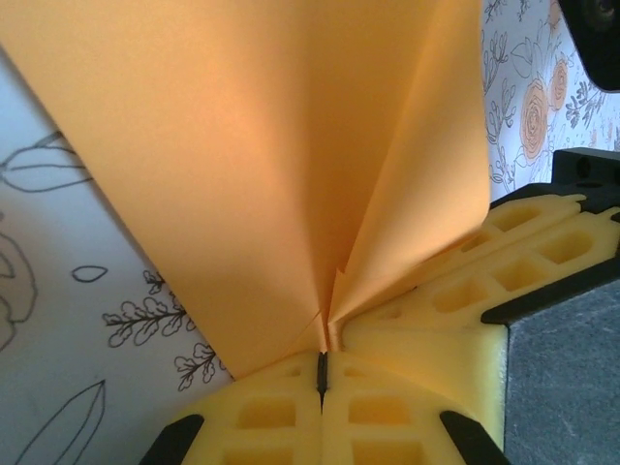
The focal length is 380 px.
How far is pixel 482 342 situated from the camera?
67mm

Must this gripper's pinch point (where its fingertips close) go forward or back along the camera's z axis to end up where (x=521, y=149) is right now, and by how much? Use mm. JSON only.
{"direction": "forward", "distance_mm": 84}

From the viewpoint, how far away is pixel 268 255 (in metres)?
0.079

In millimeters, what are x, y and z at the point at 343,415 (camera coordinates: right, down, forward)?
(5, 31, 64)

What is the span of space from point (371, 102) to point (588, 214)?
5.5 cm

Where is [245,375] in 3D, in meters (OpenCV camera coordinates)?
(-0.015, 0.031, 0.081)

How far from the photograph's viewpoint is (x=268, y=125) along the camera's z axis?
0.075 metres

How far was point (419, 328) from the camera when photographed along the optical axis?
0.249 feet

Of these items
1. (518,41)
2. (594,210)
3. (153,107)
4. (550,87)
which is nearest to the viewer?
(153,107)

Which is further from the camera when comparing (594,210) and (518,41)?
(518,41)

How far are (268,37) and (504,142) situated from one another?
12.9 cm

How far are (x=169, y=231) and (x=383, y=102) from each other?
0.059m

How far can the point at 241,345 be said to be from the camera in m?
0.079

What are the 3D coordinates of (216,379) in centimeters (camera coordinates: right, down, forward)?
(-2.0, 3.0, 7.7)

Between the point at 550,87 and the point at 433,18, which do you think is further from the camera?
the point at 550,87

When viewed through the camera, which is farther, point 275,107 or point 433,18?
point 433,18

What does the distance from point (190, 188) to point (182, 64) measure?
0.021 m

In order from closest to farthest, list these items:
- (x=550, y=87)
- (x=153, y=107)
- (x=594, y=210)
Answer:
(x=153, y=107) → (x=594, y=210) → (x=550, y=87)

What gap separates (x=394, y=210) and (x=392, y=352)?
0.033 m

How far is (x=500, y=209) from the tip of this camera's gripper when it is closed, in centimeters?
6.4

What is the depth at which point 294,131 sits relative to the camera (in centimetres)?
7.9

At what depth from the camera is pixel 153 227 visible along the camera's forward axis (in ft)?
0.209

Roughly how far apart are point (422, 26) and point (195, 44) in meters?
0.062

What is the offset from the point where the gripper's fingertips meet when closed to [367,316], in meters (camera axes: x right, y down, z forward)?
(0.011, -0.015, -0.004)

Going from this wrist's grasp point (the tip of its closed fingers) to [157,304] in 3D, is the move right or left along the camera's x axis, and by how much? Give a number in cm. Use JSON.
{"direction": "left", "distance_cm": 2.9}

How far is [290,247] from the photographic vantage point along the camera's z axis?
3.25 inches

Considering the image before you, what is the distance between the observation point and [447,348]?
72 mm
